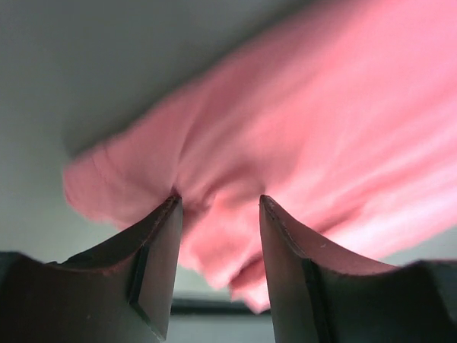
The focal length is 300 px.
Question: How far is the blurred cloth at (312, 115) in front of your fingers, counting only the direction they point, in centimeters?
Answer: 1.6

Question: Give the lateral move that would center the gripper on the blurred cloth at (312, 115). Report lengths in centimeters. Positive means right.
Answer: +4.0

